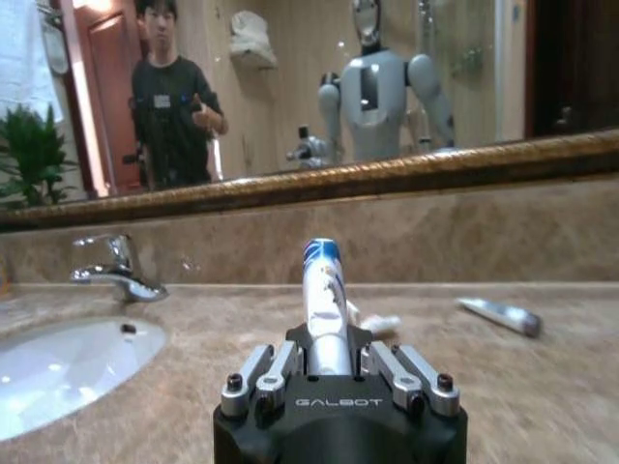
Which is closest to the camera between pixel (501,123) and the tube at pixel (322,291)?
Looks like the tube at pixel (322,291).
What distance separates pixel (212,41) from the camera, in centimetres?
Its depth is about 226.4 cm.
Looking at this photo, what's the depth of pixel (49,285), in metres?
Estimated at 0.839 m.
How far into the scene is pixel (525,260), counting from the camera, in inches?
About 20.2 in from the camera.
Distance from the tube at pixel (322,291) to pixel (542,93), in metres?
Somewhere around 1.549 m.
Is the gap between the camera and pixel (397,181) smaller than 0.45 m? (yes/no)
no
